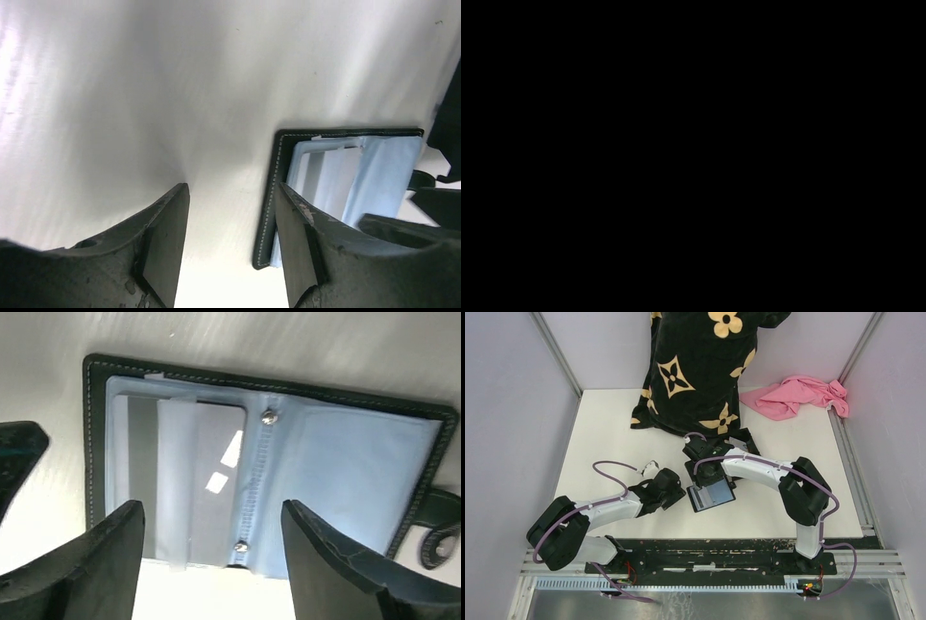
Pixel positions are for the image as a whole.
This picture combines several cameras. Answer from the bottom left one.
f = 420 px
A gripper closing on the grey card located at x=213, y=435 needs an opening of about 5 centimetres.
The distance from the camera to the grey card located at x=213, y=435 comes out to 17 centimetres.
